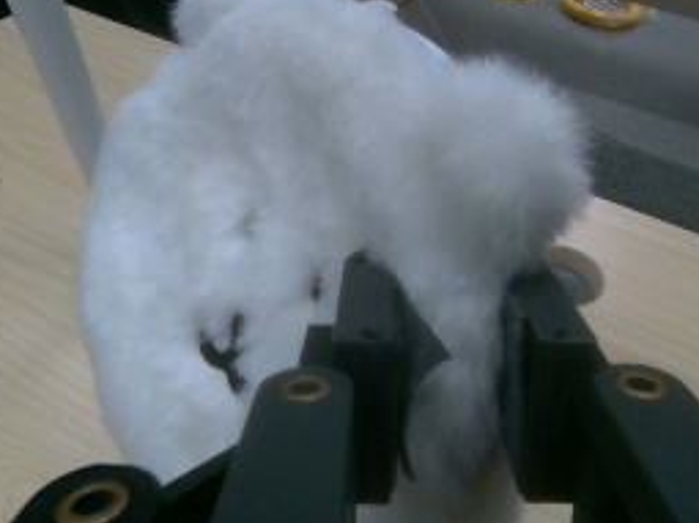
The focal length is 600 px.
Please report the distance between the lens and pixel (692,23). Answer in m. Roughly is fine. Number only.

1.93

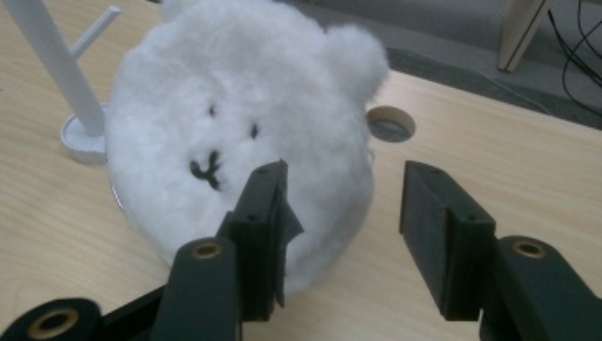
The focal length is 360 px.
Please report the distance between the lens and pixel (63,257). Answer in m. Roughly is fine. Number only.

0.25

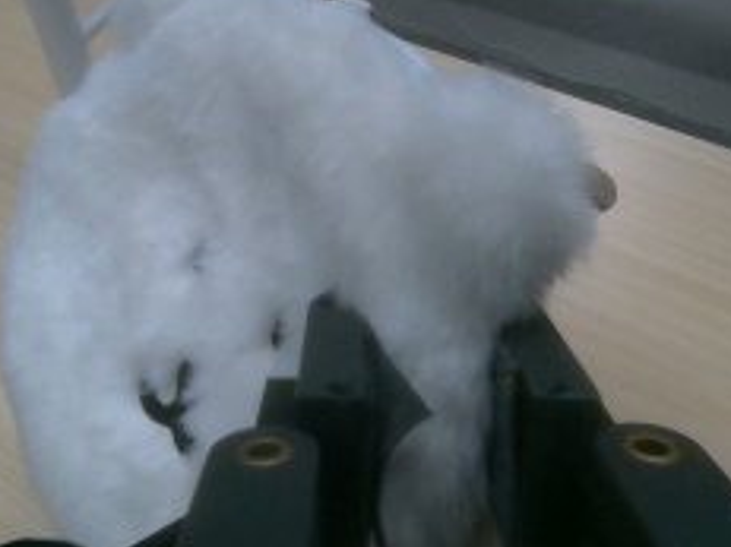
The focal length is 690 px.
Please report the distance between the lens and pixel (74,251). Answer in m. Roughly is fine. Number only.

0.15

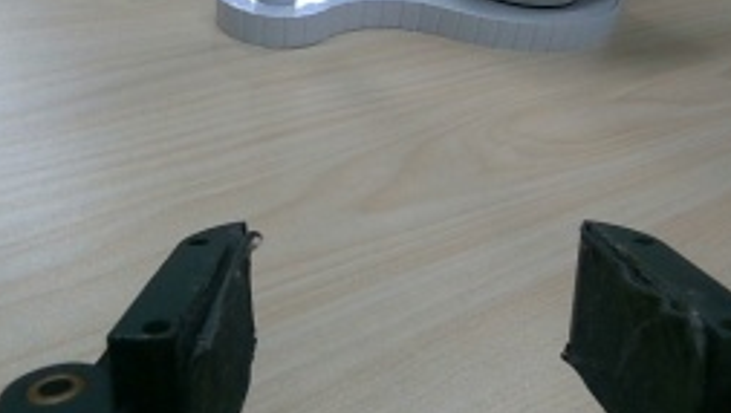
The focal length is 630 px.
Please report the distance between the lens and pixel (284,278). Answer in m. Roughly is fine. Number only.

0.18

